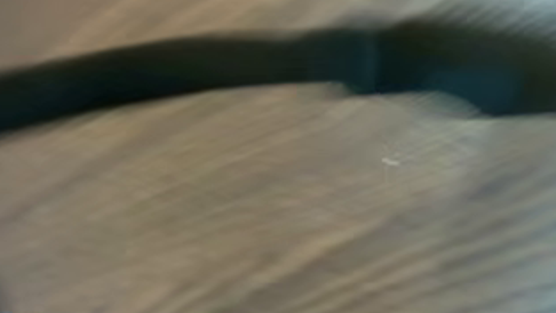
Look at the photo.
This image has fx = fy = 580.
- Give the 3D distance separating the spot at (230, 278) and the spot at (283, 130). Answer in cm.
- 9.7 centimeters.
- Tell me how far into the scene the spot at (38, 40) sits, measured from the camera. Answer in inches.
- 15.4 inches.
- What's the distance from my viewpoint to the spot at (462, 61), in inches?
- 8.5 inches.
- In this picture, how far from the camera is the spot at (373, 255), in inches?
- 10.3 inches.
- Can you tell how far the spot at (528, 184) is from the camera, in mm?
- 210 millimeters.
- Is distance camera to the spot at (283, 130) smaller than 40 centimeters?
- Yes.
